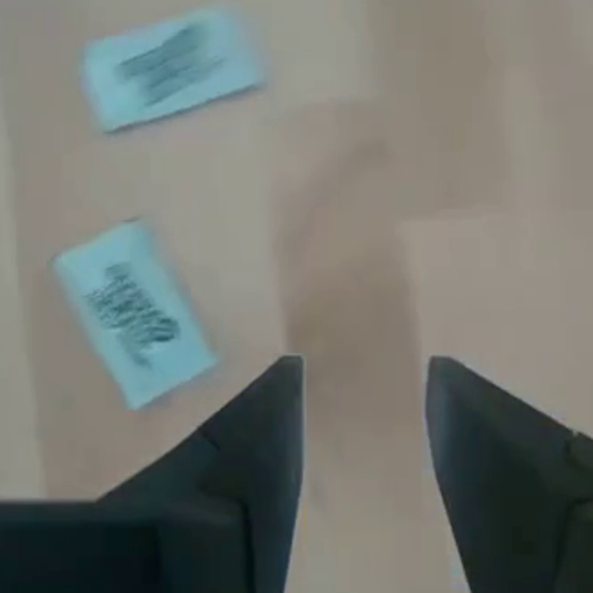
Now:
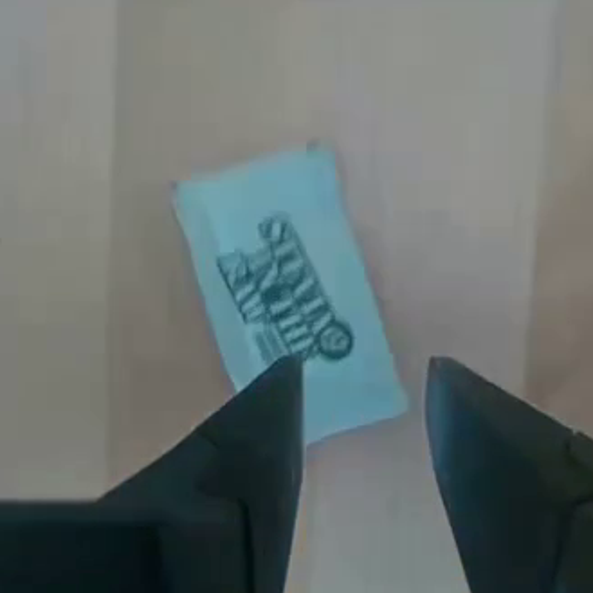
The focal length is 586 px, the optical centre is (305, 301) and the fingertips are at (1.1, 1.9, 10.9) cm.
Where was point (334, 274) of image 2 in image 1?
[158, 291]
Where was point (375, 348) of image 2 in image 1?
[190, 330]
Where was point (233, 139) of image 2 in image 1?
[84, 226]
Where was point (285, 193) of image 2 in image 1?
[119, 250]
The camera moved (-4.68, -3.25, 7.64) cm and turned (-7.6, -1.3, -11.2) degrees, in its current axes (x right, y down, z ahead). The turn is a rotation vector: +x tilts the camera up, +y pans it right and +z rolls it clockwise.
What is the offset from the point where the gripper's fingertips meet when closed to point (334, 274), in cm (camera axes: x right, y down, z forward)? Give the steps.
In image 1: (158, 291)
Lens distortion: small
With the camera's turn undone = (158, 291) rotated by (7.6, 1.3, 11.2) degrees = (182, 186)
Parallax in x = 182 - 334 = -152 px
Pixels from centre = 182 - 305 = -123 px
Depth = (focal length · move right - pixels from centre · move ahead) / parallax = (586 · (-4.68) - (-123) · 7.64) / (-152) = (-2742.48 - (-939.72)) / (-152) = -1802.76 / (-152) = 11.9 cm
Right of the camera = (x - centre x) · depth / focal length = (334 - 305) · 11.9 / 586 = 0.6 cm
Down from the camera = (y - centre y) · depth / focal length = (274 - 301) · 11.9 / 586 = -0.5 cm
From the fingertips = (right, down, depth) - fingertips = (0.6, -0.5, 11.9) - (1.1, 1.9, 10.9) = (-0.5, -2.4, 1.0) cm
Between the fingers? no
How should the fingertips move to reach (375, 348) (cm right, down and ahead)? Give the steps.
In image 1: (190, 330)
Lens distortion: small
With the camera's turn undone = (190, 330) rotated by (7.6, 1.3, 11.2) degrees = (207, 231)
Parallax in x = 207 - 375 = -168 px
Pixels from centre = 207 - 305 = -98 px
Depth = (focal length · move right - pixels from centre · move ahead) / parallax = (586 · (-4.68) - (-98) · 7.64) / (-168) = (-2742.48 - (-748.72)) / (-168) = -1993.76 / (-168) = 11.9 cm
Right of the camera = (x - centre x) · depth / focal length = (375 - 305) · 11.9 / 586 = 1.4 cm
Down from the camera = (y - centre y) · depth / focal length = (348 - 301) · 11.9 / 586 = 1.0 cm
From the fingertips = (right, down, depth) - fingertips = (1.4, 1.0, 11.9) - (1.1, 1.9, 10.9) = (0.3, -0.9, 1.0) cm
Between the fingers? maybe
